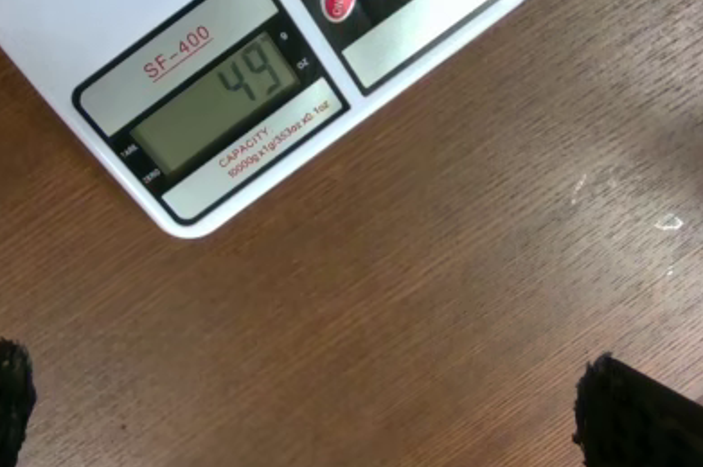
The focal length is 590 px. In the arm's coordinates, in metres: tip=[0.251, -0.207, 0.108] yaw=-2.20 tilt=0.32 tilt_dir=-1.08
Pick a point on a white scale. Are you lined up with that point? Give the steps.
White scale: pixel (216, 31)
Spot straight below the gripper: (267, 216)
Offset right in the image ≈ -0.016 m
Offset up in the image ≈ 0.063 m
Image right, in the arm's axes = (cos(yaw), sin(yaw)) = (cos(-2.20), sin(-2.20)) = (-0.589, -0.808)
Image up, in the arm's axes = (-sin(yaw), cos(yaw)) = (0.808, -0.589)
Move = offset right * image right + offset up * image up = -0.016 * (-0.589, -0.808) + 0.063 * (0.808, -0.589) = (0.060, -0.024) m
Goal = tip + move = (0.251, -0.207) + (0.060, -0.024) = (0.311, -0.231) m
Distance to move = sqrt(0.060^2 + (-0.024)^2) = 0.065 m
Lined up (within 0.02 m)? 0.065 >= 0.02, so no
